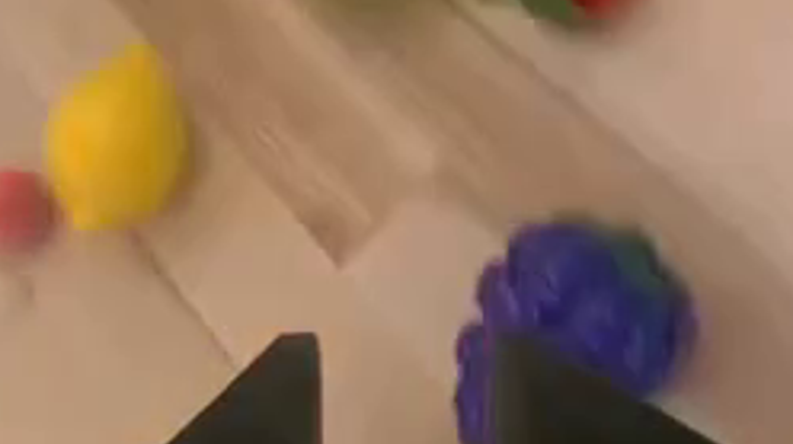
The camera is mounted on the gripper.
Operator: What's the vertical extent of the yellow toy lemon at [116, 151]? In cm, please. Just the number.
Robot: 3.8
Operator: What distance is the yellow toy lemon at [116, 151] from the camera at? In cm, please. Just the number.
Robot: 30.7
